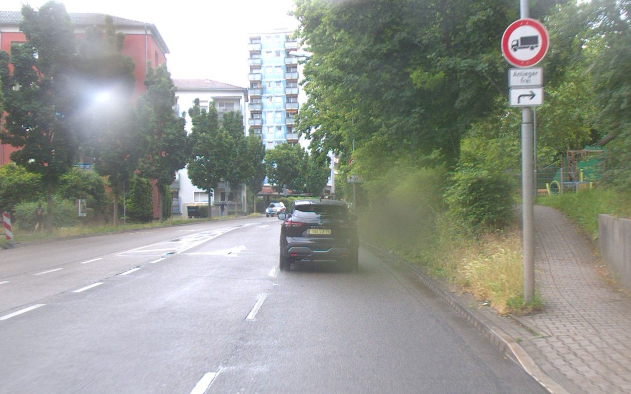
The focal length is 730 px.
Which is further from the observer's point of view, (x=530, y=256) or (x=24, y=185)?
(x=24, y=185)

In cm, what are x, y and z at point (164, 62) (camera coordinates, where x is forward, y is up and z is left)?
(6879, 1187, 1391)

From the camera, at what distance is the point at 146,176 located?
54744mm

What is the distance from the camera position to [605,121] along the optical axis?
452 inches

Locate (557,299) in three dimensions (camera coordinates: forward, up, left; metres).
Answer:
(9.68, -1.31, -3.25)

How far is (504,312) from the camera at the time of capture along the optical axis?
9.28 m

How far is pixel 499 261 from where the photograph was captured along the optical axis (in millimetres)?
11520

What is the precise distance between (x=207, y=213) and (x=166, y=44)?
18.2 metres

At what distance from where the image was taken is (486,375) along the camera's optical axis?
6.52m

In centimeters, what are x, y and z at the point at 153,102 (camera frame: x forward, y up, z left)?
(5746, 695, 1247)

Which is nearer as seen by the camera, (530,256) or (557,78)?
(530,256)

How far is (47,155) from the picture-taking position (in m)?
35.3

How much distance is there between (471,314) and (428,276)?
5032mm

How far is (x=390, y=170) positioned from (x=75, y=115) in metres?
15.4

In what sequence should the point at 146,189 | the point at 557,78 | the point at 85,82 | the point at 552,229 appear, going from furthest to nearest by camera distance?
the point at 146,189, the point at 85,82, the point at 557,78, the point at 552,229

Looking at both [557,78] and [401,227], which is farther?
[401,227]

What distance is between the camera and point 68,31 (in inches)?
1384

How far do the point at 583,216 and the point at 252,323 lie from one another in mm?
9872

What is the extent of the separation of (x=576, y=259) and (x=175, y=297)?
6872mm

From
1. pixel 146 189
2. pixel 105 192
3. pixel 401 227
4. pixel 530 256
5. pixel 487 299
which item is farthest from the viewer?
pixel 146 189

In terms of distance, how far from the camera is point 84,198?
166 feet

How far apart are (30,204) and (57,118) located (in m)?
14.9

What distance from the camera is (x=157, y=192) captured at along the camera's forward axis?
62.1m
